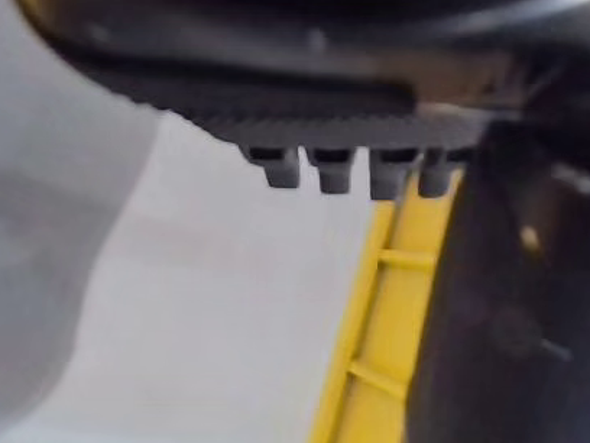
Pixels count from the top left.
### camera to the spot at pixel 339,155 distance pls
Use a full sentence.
The distance between the camera and the spot at pixel 339,155 comes out to 10.5cm.

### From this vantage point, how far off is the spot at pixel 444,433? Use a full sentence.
Relative to the camera, the spot at pixel 444,433 sits at a depth of 5.8cm.

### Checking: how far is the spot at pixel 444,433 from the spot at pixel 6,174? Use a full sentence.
The spot at pixel 6,174 lies at a distance from the spot at pixel 444,433 of about 63.0cm.

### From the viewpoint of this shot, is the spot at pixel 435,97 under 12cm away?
Yes

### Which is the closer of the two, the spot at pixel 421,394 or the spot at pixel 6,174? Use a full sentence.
In this photo, of the spot at pixel 421,394 and the spot at pixel 6,174, the one closer to the camera is the spot at pixel 421,394.

